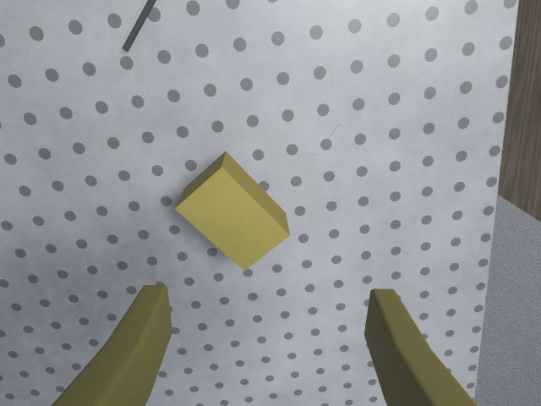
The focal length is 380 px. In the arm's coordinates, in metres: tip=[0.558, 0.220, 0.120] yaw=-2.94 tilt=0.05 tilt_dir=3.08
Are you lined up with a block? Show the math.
Block: pixel (233, 212)
Going straight down, the gripper lands at: (260, 174)
Error right in the picture ≈ -0.016 m
Error up in the picture ≈ -0.012 m
Picture right, in the arm's axes = (cos(yaw), sin(yaw)) = (cos(-2.94), sin(-2.94)) = (-0.980, -0.200)
Picture up, in the arm's axes = (-sin(yaw), cos(yaw)) = (0.200, -0.980)
Move = error right × picture right + error up × picture up = -0.016 × (-0.980, -0.200) + (-0.012) × (0.200, -0.980) = (0.013, 0.015) m
Target = tip + move = (0.558, 0.220) + (0.013, 0.015) = (0.571, 0.235) m
Distance to move = √(0.013² + 0.015²) = 0.01985 m
Lined up (within 0.02 m)? 0.01985 < 0.02, so yes
